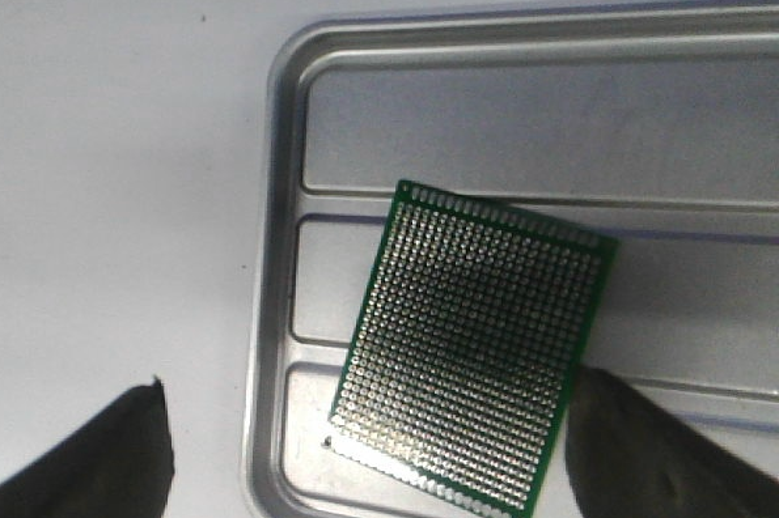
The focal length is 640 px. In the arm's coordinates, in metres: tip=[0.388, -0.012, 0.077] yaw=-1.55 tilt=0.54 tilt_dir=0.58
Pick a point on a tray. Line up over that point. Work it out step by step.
Tray: at (626, 123)
Spot straight below the gripper: (443, 382)
Gap right in the picture ~ 0.050 m
Gap up in the picture ~ 0.067 m
Picture right, in the arm's axes = (cos(yaw), sin(yaw)) = (cos(-1.55), sin(-1.55)) = (0.021, -1.000)
Picture up, in the arm's axes = (-sin(yaw), cos(yaw)) = (1.000, 0.021)
Move = gap right * picture right + gap up * picture up = 0.050 * (0.021, -1.000) + 0.067 * (1.000, 0.021) = (0.068, -0.049) m
Target = tip + move = (0.388, -0.012) + (0.068, -0.049) = (0.456, -0.061) m
Distance to move = sqrt(0.068**2 + (-0.049)**2) = 0.084 m
Already lined up (within 0.02 m)? 0.084 >= 0.02, so no
